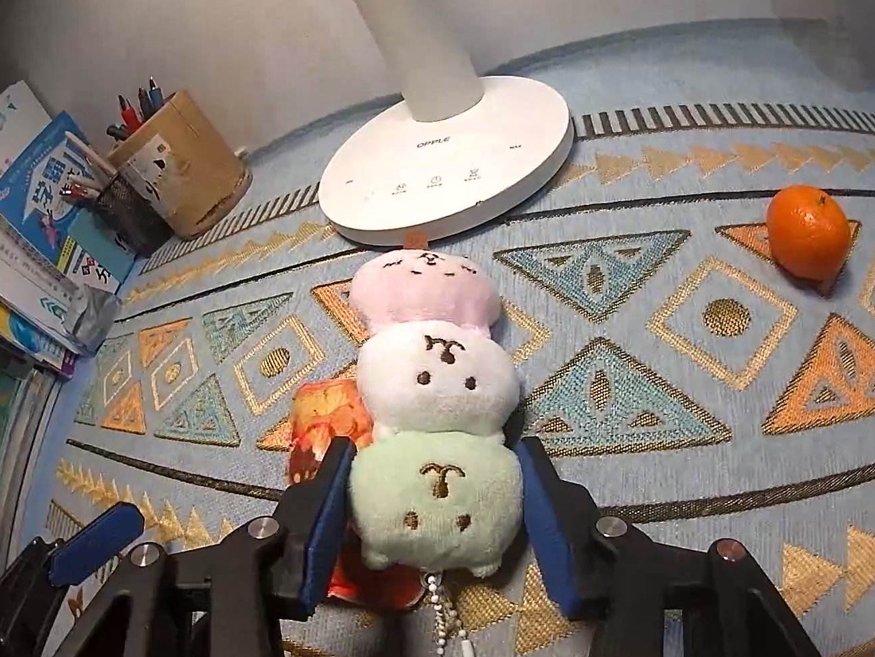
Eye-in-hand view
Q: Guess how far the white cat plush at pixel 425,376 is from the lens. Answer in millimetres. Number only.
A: 119
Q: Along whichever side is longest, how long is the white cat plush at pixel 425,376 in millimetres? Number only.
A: 50
